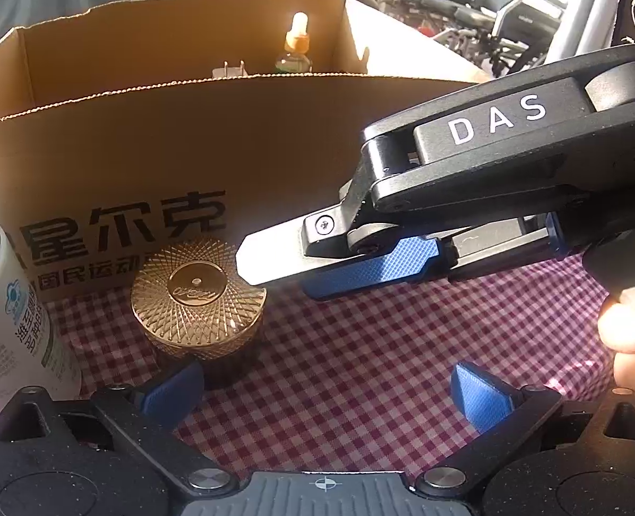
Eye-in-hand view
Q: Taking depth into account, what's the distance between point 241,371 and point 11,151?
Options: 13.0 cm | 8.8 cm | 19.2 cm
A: 13.0 cm
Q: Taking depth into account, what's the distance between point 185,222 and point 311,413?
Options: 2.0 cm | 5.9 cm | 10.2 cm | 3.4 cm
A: 10.2 cm
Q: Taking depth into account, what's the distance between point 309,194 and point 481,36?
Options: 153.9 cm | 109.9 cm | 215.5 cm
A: 109.9 cm
